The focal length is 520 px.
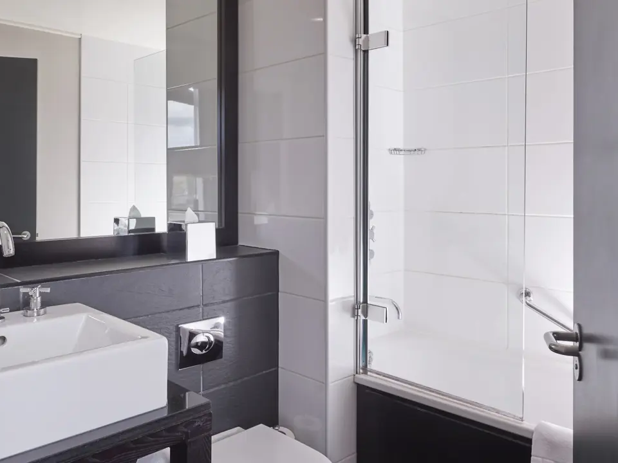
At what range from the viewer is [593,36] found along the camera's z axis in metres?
0.74

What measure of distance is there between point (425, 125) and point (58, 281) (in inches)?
50.1

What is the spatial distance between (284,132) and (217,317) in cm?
72

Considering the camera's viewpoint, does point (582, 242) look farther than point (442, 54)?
No

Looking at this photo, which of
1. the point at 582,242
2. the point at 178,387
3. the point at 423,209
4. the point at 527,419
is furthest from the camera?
the point at 423,209

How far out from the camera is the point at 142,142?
1.86 metres

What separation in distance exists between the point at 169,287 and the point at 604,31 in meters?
1.32

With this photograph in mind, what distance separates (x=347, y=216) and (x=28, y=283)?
1053 millimetres

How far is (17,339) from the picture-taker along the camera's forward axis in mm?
1206

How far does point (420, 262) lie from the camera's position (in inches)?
73.7

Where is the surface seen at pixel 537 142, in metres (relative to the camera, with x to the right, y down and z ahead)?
(0.68, -0.27, 1.61)

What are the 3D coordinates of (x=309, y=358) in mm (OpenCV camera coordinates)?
(1, 458, 1891)

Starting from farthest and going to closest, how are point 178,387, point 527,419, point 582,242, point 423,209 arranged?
point 423,209 > point 527,419 > point 178,387 > point 582,242

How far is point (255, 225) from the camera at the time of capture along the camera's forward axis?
207 cm

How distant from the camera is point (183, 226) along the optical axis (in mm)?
1938

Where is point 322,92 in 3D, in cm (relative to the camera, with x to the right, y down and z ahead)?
(5, -48, 181)

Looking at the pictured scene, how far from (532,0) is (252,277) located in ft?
4.07

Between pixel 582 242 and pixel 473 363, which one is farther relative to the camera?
pixel 473 363

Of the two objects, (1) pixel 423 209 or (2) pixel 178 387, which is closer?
(2) pixel 178 387

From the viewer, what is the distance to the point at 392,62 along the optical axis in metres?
1.87

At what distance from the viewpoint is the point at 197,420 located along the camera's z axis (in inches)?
45.4

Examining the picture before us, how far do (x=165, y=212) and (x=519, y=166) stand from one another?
1.23 metres

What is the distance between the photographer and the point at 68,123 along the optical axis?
1649 millimetres
